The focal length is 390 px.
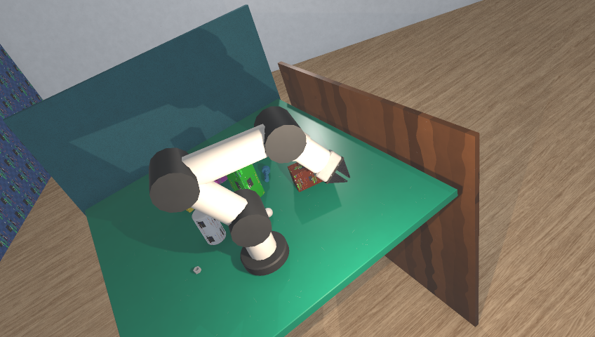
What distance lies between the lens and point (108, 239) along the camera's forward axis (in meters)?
1.42

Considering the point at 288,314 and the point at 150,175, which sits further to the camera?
the point at 288,314

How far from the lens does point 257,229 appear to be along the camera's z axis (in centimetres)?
100.1

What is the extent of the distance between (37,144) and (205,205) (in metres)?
0.91

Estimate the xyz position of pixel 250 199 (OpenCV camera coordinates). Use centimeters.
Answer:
(-12.5, 8.3, 102.7)

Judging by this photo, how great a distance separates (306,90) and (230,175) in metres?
0.66

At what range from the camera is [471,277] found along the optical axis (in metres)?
1.47

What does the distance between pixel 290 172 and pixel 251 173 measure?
0.432 ft

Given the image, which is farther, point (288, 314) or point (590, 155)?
point (590, 155)

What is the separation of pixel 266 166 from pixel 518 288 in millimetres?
1261

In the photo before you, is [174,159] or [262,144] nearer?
[174,159]

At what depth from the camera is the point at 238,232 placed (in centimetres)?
98.7

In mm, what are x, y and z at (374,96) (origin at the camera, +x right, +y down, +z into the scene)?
(271, -254, 1372)

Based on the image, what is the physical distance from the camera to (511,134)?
8.256ft

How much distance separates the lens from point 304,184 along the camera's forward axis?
131.4 centimetres

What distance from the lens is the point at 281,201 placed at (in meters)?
1.31

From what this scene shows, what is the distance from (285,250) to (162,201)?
0.39m

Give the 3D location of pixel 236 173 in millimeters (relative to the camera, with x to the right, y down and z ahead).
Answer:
(-200, 17, 1263)

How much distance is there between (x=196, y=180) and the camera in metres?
0.88

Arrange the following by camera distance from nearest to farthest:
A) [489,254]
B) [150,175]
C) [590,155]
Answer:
[150,175] → [489,254] → [590,155]

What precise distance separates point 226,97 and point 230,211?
918 mm

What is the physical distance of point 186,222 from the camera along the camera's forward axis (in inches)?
53.92

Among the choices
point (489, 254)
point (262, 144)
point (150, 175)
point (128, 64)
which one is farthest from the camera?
point (489, 254)
